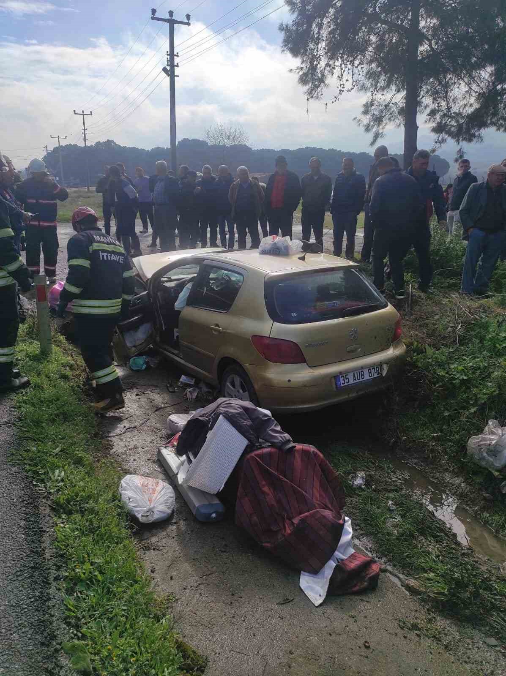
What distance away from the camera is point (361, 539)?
10.9 feet

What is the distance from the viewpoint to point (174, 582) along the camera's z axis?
9.55ft

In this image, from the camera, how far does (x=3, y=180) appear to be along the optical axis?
303 inches

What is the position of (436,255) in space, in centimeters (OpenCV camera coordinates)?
(295, -132, 837)

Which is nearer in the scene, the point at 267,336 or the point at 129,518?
the point at 129,518

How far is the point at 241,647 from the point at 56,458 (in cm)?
189

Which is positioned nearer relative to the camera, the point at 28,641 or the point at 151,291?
the point at 28,641

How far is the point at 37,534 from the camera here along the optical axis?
2.92m

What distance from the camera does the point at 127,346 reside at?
6.05 m

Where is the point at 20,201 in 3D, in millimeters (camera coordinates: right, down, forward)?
(-4086, -2392, 9109)

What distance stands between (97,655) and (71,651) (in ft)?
0.35

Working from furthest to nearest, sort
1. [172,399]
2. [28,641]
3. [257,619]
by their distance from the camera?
[172,399]
[257,619]
[28,641]

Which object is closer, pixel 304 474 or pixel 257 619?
pixel 257 619

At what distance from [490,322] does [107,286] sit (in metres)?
3.70

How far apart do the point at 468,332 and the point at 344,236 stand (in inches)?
534

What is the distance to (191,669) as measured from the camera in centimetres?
232

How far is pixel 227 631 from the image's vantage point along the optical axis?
2.57 m

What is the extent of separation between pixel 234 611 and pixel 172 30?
29.9m

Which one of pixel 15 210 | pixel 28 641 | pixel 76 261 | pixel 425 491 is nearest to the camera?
pixel 28 641

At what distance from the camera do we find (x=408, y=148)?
13.4 metres

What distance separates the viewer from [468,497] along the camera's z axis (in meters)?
3.75

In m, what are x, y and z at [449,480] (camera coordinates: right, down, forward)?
(1.50, 1.09, 3.97)

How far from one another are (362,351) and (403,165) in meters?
11.1
